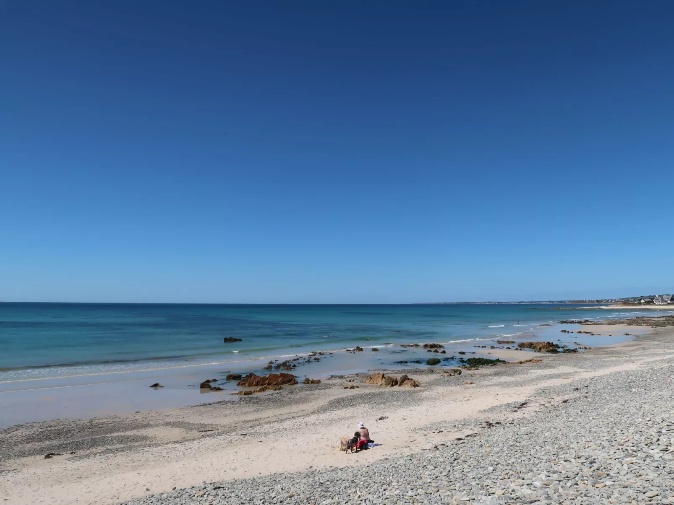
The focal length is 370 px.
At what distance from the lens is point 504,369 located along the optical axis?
29203 mm

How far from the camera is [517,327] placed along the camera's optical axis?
78.1m

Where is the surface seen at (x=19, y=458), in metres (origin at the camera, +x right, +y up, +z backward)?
(-11.58, -7.51, -13.66)

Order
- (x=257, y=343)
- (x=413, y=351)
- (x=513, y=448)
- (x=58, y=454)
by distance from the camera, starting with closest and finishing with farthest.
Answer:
(x=513, y=448) → (x=58, y=454) → (x=413, y=351) → (x=257, y=343)

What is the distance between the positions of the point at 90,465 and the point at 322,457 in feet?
26.2

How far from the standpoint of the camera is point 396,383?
2469 cm

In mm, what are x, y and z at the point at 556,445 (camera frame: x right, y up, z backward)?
(6062, -5349, -10359)

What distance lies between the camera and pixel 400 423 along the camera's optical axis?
15.8 m

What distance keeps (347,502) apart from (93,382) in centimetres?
2527

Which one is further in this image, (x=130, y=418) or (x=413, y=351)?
(x=413, y=351)

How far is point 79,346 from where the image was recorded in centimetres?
4406

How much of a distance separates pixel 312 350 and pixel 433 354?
46.3 feet

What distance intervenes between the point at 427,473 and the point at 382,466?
5.37 ft

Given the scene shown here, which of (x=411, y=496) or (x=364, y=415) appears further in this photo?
(x=364, y=415)

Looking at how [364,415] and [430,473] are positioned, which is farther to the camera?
[364,415]

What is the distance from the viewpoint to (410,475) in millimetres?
9688

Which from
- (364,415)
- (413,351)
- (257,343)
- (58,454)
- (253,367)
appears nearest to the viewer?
(58,454)

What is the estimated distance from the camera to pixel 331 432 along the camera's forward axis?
15.2m

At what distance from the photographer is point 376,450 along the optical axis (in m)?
12.6

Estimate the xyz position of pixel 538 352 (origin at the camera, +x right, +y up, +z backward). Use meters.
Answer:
(22.23, -11.01, -41.31)

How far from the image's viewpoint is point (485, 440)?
11.9 metres

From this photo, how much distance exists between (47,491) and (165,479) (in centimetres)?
336

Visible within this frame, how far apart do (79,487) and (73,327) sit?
242ft
